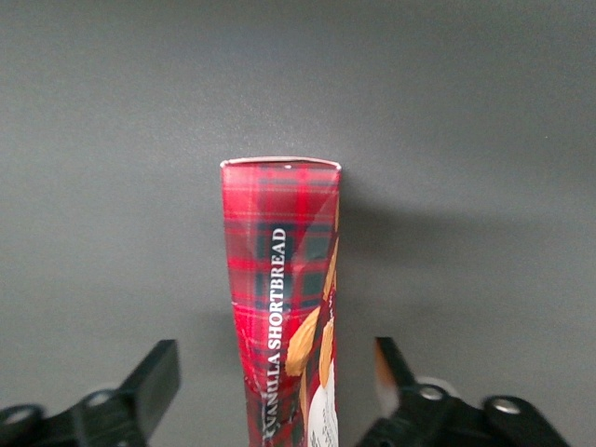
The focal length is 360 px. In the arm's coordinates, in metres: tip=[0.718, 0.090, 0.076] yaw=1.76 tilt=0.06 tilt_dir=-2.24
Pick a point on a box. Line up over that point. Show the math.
Box: at (279, 270)
Spot straight below the gripper: (273, 343)
Error right in the picture ≈ 0.007 m
Error up in the picture ≈ 0.044 m
Picture right, in the arm's axes = (cos(yaw), sin(yaw)) = (cos(1.76), sin(1.76)) = (-0.188, 0.982)
Picture up, in the arm's axes = (-sin(yaw), cos(yaw)) = (-0.982, -0.188)
Move = error right × picture right + error up × picture up = 0.007 × (-0.188, 0.982) + 0.044 × (-0.982, -0.188) = (-0.045, -0.001) m
Goal = tip + move = (0.718, 0.090) + (-0.045, -0.001) = (0.673, 0.089) m
Distance to move = √((-0.045)² + (-0.001)²) = 0.045 m
Lined up to begin with (within 0.02 m)? 0.045 ≥ 0.02, so no
